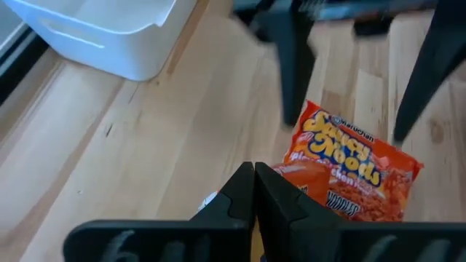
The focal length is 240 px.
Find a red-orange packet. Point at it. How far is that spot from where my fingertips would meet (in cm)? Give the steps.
Where the fingertips would meet: pixel (256, 174), depth ≈ 11.0 cm
Red-orange packet: pixel (374, 172), depth ≈ 22.1 cm
Forward = object depth - fingertip depth = 22.1 - 11.0 = 11.1 cm
Right of the fingertips ≈ 12.2 cm
Down from the fingertips ≈ 1.8 cm
Distance = √(forward² + right² + down²) = √(11.1² + 12.2² + 1.8²) = 16.6 cm
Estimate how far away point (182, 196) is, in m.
0.224
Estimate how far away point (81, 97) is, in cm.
24.7
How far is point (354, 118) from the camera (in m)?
0.284
